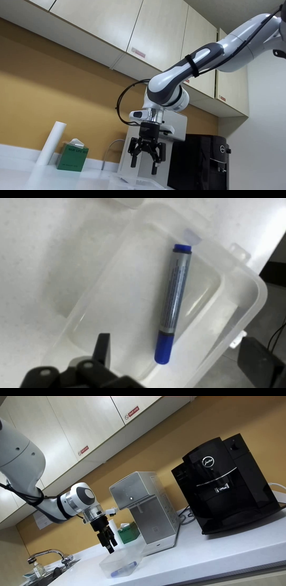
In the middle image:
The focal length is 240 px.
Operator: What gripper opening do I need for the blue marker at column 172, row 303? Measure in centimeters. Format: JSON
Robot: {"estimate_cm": 1.7}
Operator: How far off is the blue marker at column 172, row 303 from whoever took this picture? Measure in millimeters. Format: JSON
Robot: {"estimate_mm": 247}
